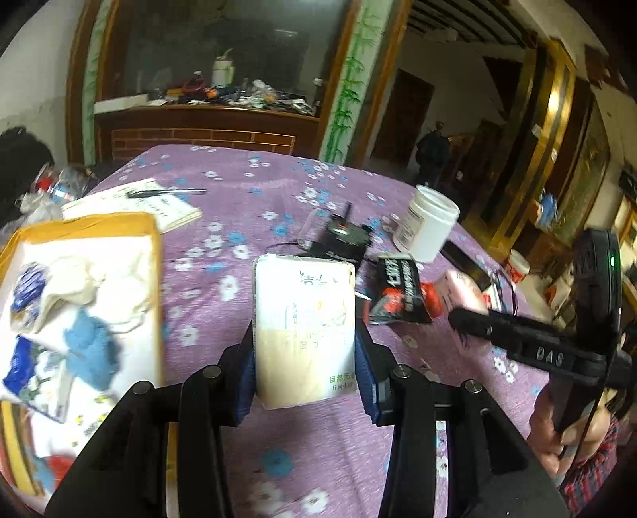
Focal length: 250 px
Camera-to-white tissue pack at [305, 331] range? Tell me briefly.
Maybe 3.6 inches.
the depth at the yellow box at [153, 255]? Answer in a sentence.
Its depth is about 7.5 inches.
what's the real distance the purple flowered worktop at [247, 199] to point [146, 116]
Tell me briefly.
Close to 38.2 inches.
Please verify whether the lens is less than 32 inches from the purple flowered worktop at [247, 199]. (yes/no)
Yes
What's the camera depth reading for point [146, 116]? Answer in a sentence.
It's roughly 32.4 inches from the lens.
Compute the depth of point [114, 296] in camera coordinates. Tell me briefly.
Around 6.8 inches.
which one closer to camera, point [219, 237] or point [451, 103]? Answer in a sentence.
Point [219, 237] sits closer.
